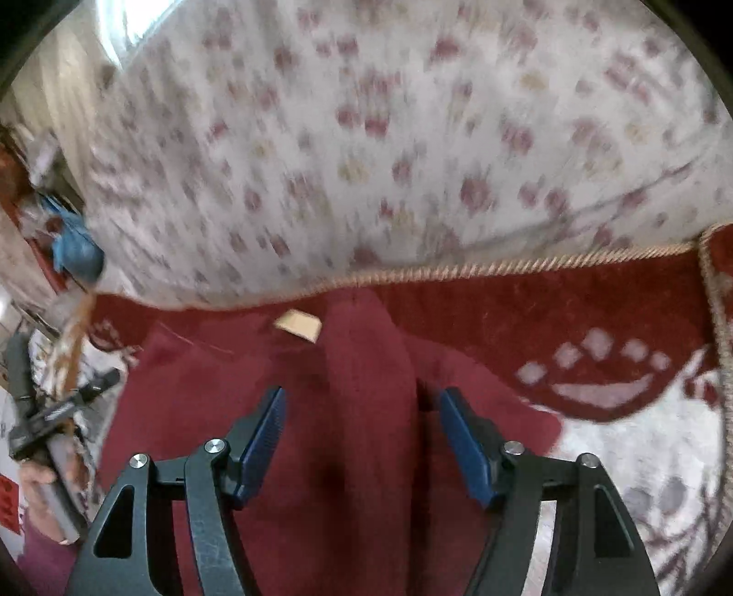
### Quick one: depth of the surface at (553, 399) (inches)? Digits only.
5.4

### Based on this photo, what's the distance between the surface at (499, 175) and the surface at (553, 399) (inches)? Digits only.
6.4

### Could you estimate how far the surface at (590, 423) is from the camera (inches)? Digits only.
4.5

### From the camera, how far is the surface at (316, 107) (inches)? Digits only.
8.2

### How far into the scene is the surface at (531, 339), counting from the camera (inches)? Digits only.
6.8

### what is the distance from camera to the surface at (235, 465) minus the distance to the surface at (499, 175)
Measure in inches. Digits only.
-4.2

